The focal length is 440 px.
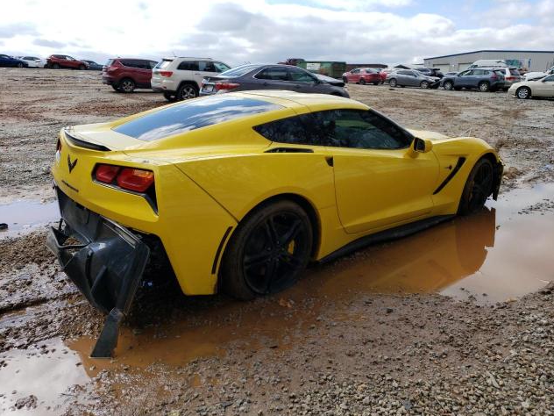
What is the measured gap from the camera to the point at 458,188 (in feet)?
15.5

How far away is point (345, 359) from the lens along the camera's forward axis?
256 cm

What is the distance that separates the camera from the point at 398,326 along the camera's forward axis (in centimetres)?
292

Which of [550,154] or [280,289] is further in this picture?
[550,154]

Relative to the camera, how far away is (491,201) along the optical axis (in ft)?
18.8

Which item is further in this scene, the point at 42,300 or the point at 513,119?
the point at 513,119

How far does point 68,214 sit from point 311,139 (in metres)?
1.87

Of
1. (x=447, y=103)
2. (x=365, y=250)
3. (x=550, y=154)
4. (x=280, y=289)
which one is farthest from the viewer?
(x=447, y=103)

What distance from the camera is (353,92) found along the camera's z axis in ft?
82.5

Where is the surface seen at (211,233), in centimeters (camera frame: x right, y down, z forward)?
(-40, 15, 269)

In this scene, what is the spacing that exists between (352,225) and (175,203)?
1617 millimetres

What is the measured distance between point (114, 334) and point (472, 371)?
2.02m

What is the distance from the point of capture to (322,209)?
10.8 feet

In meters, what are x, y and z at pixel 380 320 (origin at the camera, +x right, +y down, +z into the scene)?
(0.70, 0.76, 2.98)

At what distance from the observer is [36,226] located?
452 centimetres

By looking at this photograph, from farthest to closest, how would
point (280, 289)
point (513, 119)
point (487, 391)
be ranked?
point (513, 119) > point (280, 289) > point (487, 391)

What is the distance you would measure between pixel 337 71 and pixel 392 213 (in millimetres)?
38706

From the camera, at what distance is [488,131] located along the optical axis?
11.4m

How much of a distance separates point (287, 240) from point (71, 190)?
4.88ft

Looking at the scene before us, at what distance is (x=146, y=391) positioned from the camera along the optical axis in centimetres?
230

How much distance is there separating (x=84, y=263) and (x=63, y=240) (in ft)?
2.10

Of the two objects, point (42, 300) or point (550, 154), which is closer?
point (42, 300)

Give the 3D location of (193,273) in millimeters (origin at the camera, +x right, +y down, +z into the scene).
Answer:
(-513, 400, 2706)
